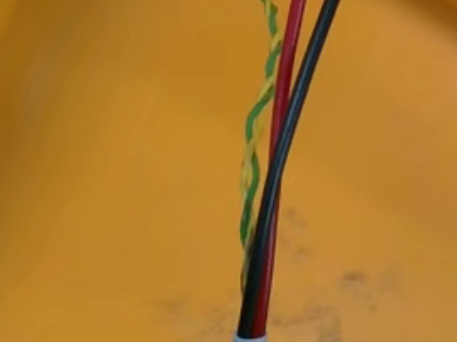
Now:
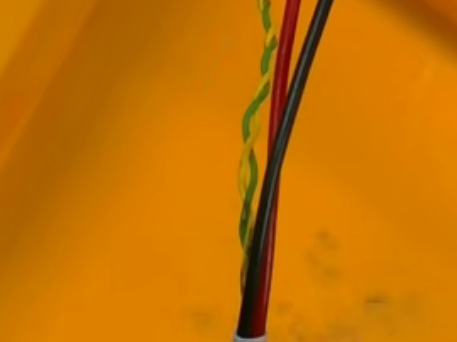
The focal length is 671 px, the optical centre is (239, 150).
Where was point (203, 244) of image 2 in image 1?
[165, 231]
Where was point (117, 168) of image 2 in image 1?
[66, 157]
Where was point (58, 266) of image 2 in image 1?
[15, 264]
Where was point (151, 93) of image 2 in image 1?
[94, 76]
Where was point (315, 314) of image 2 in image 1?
[289, 295]
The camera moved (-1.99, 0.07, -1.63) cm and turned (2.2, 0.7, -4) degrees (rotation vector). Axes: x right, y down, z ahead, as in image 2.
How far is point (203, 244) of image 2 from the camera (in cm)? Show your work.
Match in image 1: (165, 231)
Lens distortion: small
Without the rotation = (165, 231) rotated by (-2.2, -0.7, 4) degrees = (150, 252)
Shift in x = 150 - 203 = -53 px
Pixels from centre = 150 - 239 = -89 px
Depth = (focal length * move right - pixels from centre * move ahead) / shift = (671 * (-1.99) - (-89) * (-1.63)) / (-53) = (-1335.29 - 145.07) / (-53) = -1480.36 / (-53) = 27.9 cm
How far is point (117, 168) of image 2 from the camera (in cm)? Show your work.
Match in image 1: (66, 157)
Lens distortion: small
Without the rotation = (66, 157) rotated by (-2.2, -0.7, 4) degrees = (56, 170)
Shift in x = 56 - 117 = -61 px
Pixels from centre = 56 - 239 = -183 px
Depth = (focal length * move right - pixels from centre * move ahead) / shift = (671 * (-1.99) - (-183) * (-1.63)) / (-61) = (-1335.29 - 298.29) / (-61) = -1633.58 / (-61) = 26.8 cm
